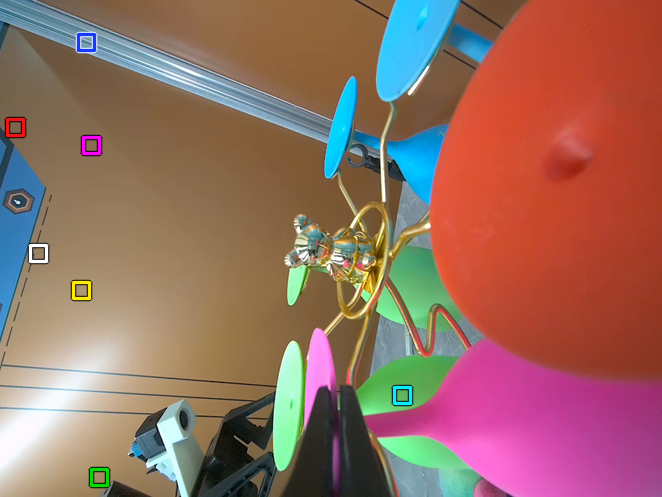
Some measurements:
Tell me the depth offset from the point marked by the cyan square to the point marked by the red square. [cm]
approx. 34.1 centimetres

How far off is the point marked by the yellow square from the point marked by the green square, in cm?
approx. 36.2 centimetres

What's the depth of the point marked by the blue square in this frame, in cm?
approx. 56.9 centimetres

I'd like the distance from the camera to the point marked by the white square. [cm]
approx. 56.3 centimetres

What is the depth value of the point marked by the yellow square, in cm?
approx. 58.5 centimetres

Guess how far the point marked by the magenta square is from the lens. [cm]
approx. 58.8 centimetres

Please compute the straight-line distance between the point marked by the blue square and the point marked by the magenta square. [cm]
approx. 19.2 centimetres

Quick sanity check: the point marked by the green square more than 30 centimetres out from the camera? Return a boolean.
true

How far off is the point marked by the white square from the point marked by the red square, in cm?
approx. 23.2 centimetres

